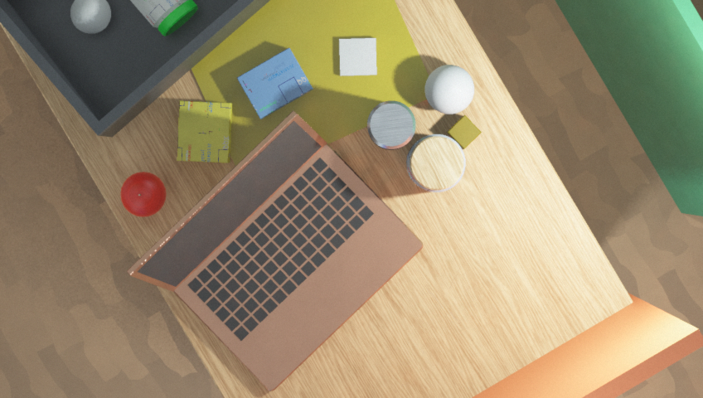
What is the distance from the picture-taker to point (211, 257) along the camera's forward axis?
7.587 feet

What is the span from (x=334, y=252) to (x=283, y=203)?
10.0 centimetres

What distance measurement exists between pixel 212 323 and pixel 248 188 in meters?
0.227

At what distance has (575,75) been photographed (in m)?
3.098

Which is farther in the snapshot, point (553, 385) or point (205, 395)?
point (205, 395)

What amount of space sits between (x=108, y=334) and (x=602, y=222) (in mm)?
973

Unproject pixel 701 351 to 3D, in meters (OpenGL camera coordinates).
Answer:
(0.671, -0.293, -3.105)

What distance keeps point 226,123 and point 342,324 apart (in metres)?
0.331

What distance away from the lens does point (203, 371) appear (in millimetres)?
3122

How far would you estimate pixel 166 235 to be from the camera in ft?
7.000

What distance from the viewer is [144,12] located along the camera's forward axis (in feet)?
7.424

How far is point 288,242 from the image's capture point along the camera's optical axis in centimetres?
231.0

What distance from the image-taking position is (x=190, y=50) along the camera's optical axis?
219.9 centimetres

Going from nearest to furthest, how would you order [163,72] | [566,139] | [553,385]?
[553,385] < [163,72] < [566,139]

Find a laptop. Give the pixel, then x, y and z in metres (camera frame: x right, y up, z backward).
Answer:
[281,251], at (-0.100, -0.075, -2.311)

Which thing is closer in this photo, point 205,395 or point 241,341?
point 241,341

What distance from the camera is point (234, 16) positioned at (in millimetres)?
2197

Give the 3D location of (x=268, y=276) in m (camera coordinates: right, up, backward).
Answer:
(-0.119, -0.111, -2.311)
